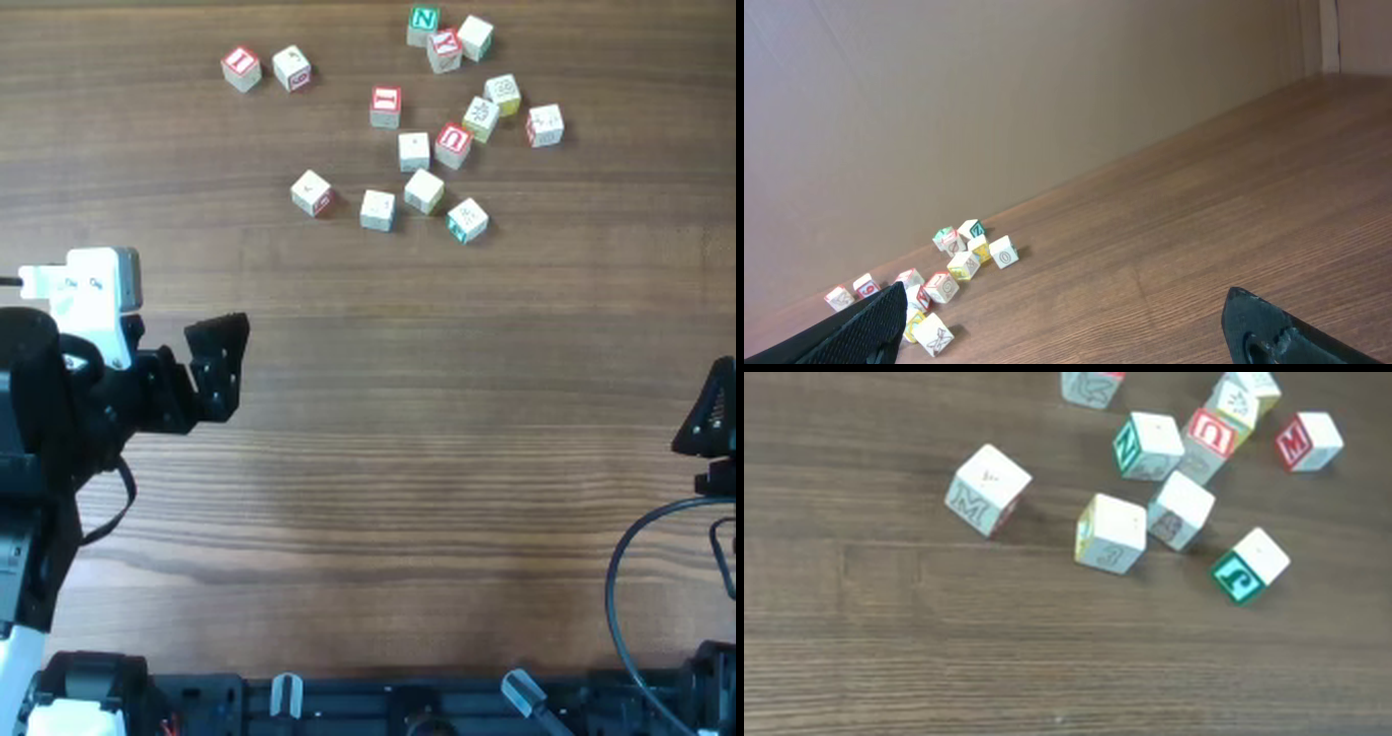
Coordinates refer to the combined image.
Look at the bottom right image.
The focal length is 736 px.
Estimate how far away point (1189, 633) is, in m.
0.42
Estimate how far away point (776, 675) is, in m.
0.32
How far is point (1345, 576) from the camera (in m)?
0.50
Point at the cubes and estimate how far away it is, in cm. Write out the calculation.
Position in the image: (1149, 447)
Opposite edges: (1113, 447), (1182, 447)
Size in pixels = 1182 - 1113 = 69 px
Physical size ≈ 4.3 cm
Distance = focal length × physical size / size in pixels = 736 × 4.3 / 69 = 45.9 cm
